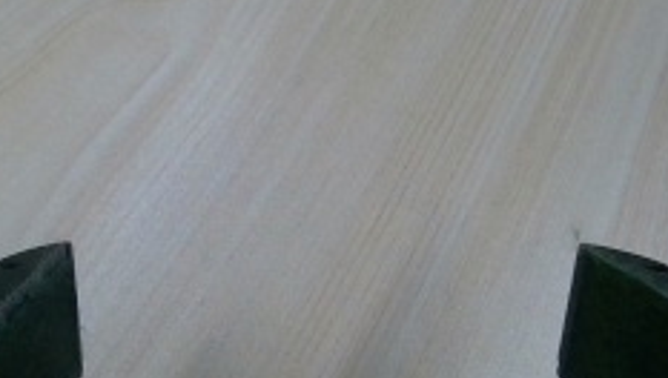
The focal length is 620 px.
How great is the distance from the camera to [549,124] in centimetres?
18.0

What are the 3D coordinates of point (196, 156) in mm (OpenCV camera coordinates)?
(-35, -8, 156)

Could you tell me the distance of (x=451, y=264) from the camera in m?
0.15

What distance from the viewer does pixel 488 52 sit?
190 millimetres

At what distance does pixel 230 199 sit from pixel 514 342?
75 millimetres

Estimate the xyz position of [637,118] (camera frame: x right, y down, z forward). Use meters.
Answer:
(0.084, -0.019, 0.186)

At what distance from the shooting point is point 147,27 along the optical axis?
0.571ft

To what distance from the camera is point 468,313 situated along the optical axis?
5.81 inches

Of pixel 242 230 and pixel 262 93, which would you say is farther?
pixel 262 93

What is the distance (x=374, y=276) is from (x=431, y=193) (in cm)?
2.9

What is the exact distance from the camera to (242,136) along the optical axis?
16.1cm

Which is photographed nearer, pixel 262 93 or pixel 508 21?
pixel 262 93

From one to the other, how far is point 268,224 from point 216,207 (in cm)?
1.3

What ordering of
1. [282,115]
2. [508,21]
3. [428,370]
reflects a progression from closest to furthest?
[428,370] < [282,115] < [508,21]

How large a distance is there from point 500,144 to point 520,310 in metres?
0.05

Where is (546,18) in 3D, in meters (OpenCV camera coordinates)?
(0.063, -0.051, 0.201)

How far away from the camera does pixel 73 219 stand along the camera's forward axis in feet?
0.47

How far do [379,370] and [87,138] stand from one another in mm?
91

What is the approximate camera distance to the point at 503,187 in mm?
167

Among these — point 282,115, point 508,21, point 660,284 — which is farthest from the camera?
point 508,21

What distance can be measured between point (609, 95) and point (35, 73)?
0.16 metres

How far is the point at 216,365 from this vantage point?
0.13 meters

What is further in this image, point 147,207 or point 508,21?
point 508,21
